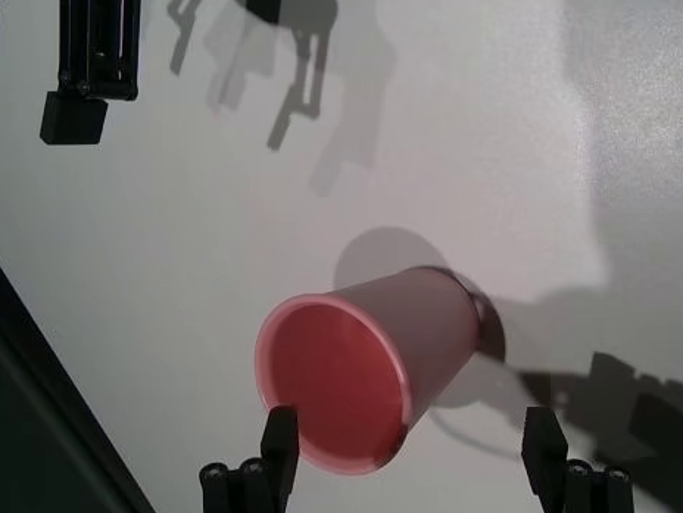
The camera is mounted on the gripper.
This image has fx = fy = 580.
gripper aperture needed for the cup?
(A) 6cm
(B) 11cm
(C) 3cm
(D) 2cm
A
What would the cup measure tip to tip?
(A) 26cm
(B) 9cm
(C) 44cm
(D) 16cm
B
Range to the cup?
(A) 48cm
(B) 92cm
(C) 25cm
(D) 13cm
C
